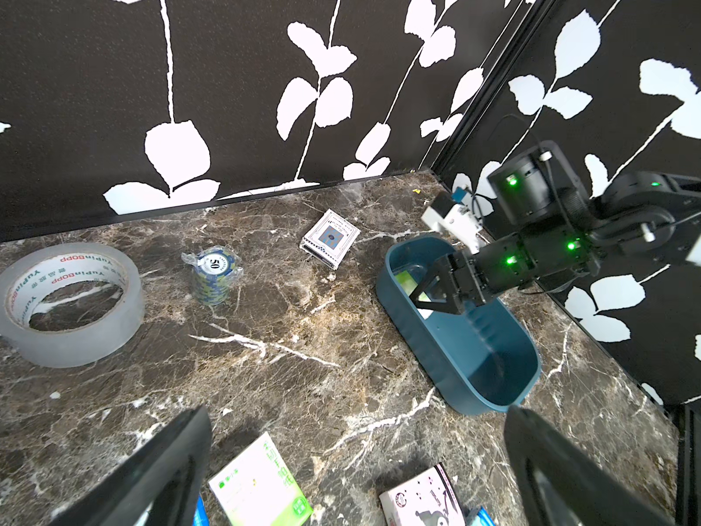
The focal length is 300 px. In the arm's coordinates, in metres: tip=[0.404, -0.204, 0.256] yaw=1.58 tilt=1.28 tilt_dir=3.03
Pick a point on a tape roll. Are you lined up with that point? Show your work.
Tape roll: pixel (68, 264)
Spot straight below the gripper: (264, 511)
Offset right in the image ≈ -0.225 m
Offset up in the image ≈ 0.164 m
Image right, in the arm's axes = (cos(yaw), sin(yaw)) = (cos(1.58), sin(1.58)) = (-0.009, 1.000)
Image up, in the arm's axes = (-sin(yaw), cos(yaw)) = (-1.000, -0.009)
Move = offset right × image right + offset up × image up = -0.225 × (-0.009, 1.000) + 0.164 × (-1.000, -0.009) = (-0.162, -0.226) m
Target = tip + move = (0.404, -0.204) + (-0.162, -0.226) = (0.242, -0.430) m
Length of the move = √((-0.162)² + (-0.226)²) = 0.278 m
Lined up (within 0.02 m)? 0.278 ≥ 0.02, so no
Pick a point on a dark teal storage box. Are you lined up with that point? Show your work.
Dark teal storage box: pixel (476, 355)
Spot straight below the gripper: (264, 511)
Offset right in the image ≈ 0.288 m
Offset up in the image ≈ 0.192 m
Image right, in the arm's axes = (cos(yaw), sin(yaw)) = (cos(1.58), sin(1.58)) = (-0.009, 1.000)
Image up, in the arm's axes = (-sin(yaw), cos(yaw)) = (-1.000, -0.009)
Move = offset right × image right + offset up × image up = 0.288 × (-0.009, 1.000) + 0.192 × (-1.000, -0.009) = (-0.195, 0.286) m
Target = tip + move = (0.404, -0.204) + (-0.195, 0.286) = (0.209, 0.082) m
Length of the move = √((-0.195)² + 0.286²) = 0.346 m
Lined up (within 0.02 m)? 0.346 ≥ 0.02, so no
